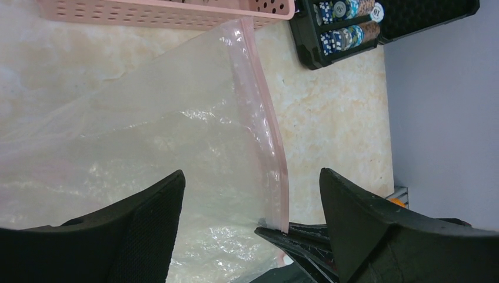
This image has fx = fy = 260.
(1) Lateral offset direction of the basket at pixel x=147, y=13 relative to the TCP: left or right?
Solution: Left.
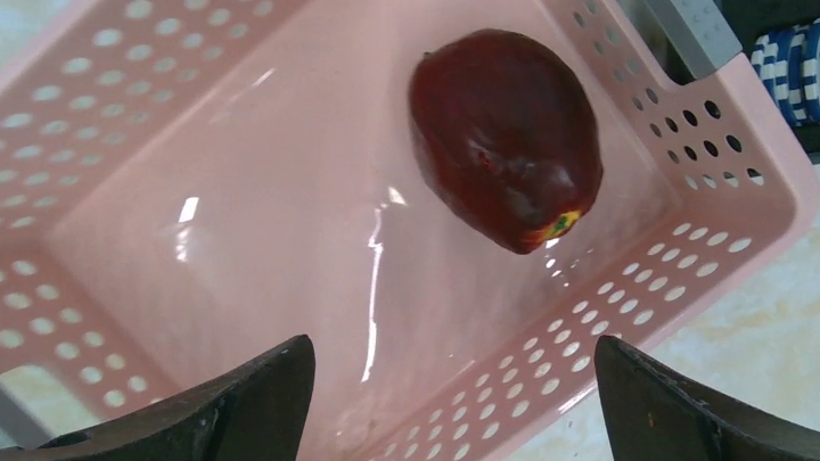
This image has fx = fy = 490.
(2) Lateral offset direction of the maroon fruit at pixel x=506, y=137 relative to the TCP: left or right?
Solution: Right.
